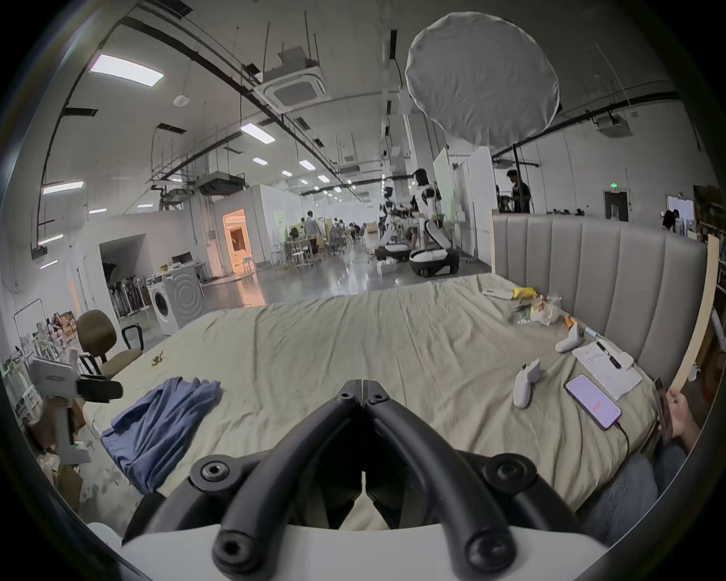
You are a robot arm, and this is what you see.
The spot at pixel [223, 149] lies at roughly 17 feet from the camera.
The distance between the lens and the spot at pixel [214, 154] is 17 feet.
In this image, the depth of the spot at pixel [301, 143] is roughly 17 feet.
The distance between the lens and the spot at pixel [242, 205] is 21 feet.
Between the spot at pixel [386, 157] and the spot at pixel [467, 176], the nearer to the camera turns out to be the spot at pixel [467, 176].
